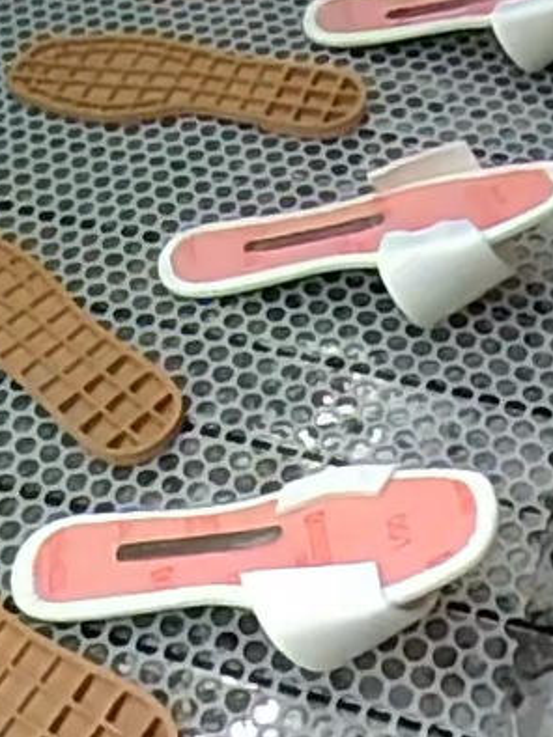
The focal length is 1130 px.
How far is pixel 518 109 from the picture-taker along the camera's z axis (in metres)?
0.785

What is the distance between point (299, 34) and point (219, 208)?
17.9 centimetres

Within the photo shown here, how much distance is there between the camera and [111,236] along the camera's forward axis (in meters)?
0.747

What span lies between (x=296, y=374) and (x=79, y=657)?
0.685 ft

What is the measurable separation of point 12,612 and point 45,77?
427 mm

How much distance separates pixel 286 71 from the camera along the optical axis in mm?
818

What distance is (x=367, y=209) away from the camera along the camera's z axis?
2.285 feet

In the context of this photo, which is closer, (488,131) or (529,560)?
(529,560)

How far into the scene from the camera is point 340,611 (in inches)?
19.68

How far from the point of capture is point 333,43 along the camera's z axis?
2.733 ft

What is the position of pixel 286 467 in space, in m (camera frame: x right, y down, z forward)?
(0.006, 0.056, 0.630)

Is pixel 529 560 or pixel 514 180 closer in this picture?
pixel 529 560

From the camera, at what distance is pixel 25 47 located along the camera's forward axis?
2.837 feet

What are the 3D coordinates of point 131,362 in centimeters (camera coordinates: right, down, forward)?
(-8.5, -0.3, 67.4)

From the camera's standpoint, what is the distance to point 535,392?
2.108 feet

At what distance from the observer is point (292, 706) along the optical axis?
54.4cm

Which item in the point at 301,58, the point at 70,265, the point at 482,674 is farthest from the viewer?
the point at 301,58

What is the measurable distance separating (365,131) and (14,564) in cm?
37.9

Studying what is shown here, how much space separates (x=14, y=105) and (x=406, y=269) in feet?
1.156

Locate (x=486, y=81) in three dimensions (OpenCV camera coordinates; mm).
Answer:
(150, -204, 804)

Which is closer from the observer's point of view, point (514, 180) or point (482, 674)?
point (482, 674)

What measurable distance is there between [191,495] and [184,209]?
0.732ft

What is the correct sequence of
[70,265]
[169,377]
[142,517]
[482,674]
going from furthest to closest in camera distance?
[70,265]
[169,377]
[142,517]
[482,674]
